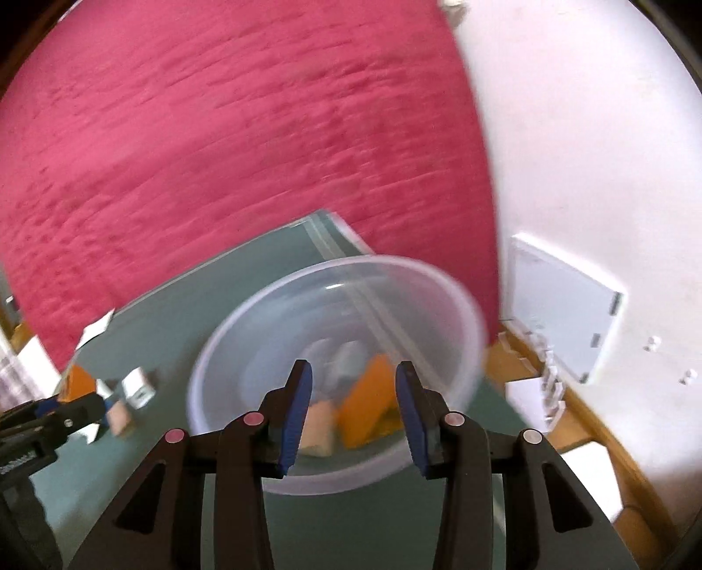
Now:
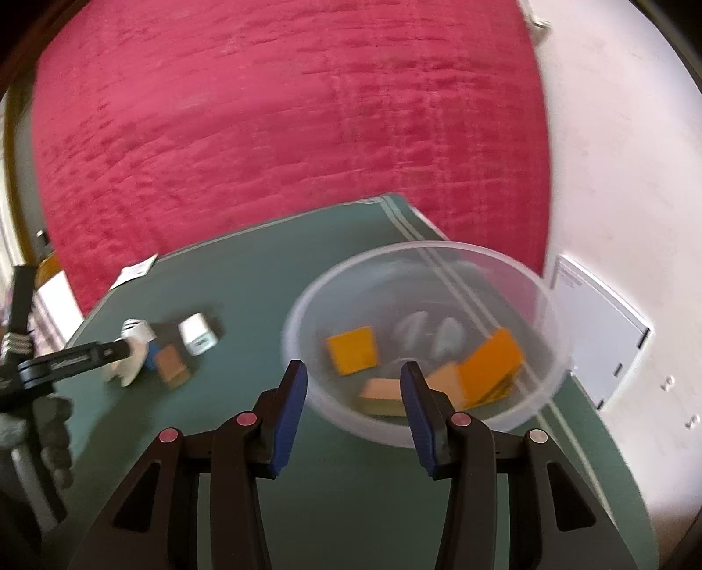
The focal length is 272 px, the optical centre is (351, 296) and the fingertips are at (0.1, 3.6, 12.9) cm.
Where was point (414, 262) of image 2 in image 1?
[325, 284]
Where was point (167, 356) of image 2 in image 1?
[117, 412]
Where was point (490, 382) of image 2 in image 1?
[370, 420]
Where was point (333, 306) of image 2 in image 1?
[241, 346]
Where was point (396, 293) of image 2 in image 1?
[304, 322]
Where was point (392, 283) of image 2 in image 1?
[299, 312]
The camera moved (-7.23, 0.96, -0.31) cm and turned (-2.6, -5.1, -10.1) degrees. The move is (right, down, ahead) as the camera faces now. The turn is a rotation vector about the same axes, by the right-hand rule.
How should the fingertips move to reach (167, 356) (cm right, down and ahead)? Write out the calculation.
In image 1: (117, 412)
Lens distortion: too large to triangulate
Estimated depth ≈ 23.7 cm
Right of the camera ≈ -19.6 cm
Down from the camera ≈ 6.4 cm
Offset = (right, down, depth) - fingertips = (-19.6, 6.4, 23.7) - (0.1, 3.6, 12.9) = (-19.7, 2.8, 10.8) cm
Between the fingers? no
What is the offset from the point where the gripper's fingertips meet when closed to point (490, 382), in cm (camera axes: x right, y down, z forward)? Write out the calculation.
In image 1: (370, 420)
Lens distortion: too large to triangulate
Estimated depth ≈ 15.1 cm
Right of the camera ≈ 8.9 cm
Down from the camera ≈ 5.5 cm
Offset = (right, down, depth) - fingertips = (8.9, 5.5, 15.1) - (0.1, 3.6, 12.9) = (8.8, 1.9, 2.2) cm
Between the fingers? no
